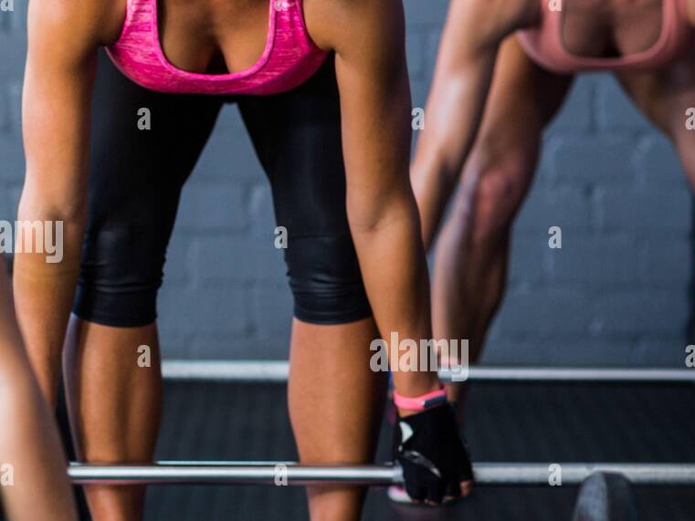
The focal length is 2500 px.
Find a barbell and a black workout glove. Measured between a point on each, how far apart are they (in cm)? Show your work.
Barbell: pixel (471, 376), depth ~ 428.3 cm
Black workout glove: pixel (432, 453), depth ~ 359.1 cm
Gap in the image plane ~ 13.7 cm
Depth gap = 428.3 - 359.1 = 69.2 cm
Straight-line distance = sqrt(gap in the image plane**2 + depth gap**2) = sqrt(13.7**2 + 69.2**2) = 70.5 cm
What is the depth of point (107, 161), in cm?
361.0
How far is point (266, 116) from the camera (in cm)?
361.9
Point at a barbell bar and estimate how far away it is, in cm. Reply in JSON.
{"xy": [495, 474], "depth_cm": 372.6}
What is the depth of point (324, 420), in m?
3.812
